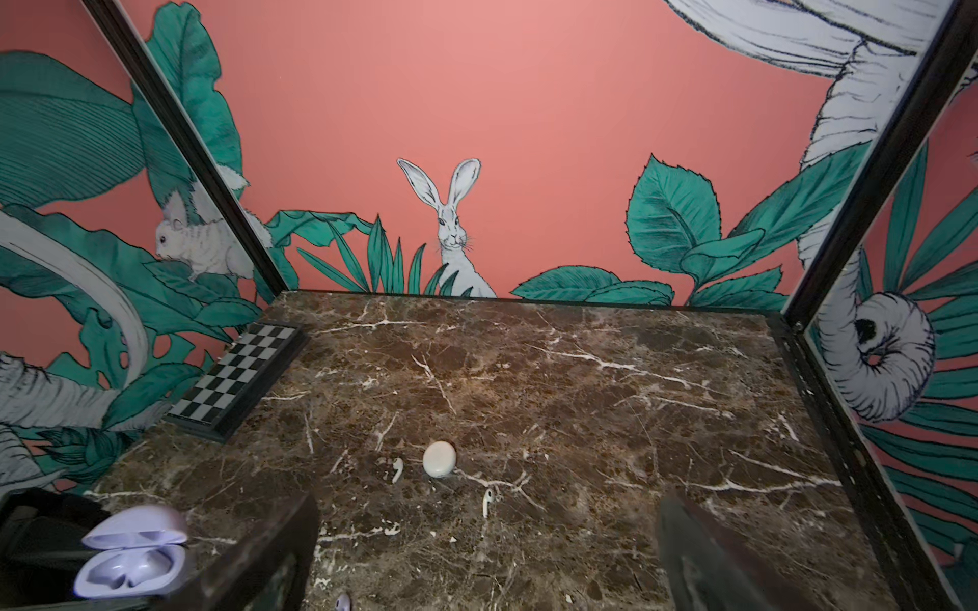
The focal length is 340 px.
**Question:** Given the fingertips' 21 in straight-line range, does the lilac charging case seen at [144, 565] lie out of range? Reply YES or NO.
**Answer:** NO

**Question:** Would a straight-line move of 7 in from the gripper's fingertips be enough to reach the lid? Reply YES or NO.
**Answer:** NO

